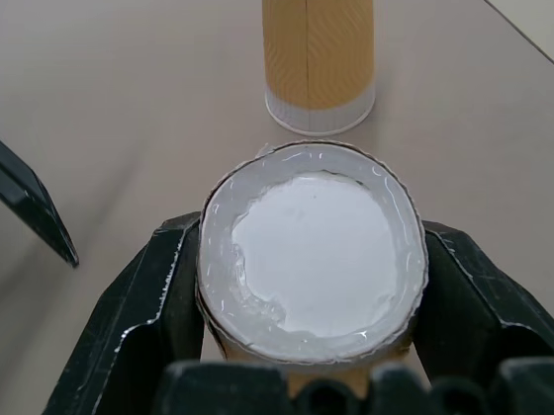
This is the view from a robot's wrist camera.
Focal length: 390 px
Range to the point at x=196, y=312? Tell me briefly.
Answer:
Approximately 82 millimeters.
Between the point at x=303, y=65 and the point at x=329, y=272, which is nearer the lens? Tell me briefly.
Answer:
the point at x=329, y=272
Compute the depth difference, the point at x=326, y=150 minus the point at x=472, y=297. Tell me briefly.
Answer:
By about 28 millimeters.
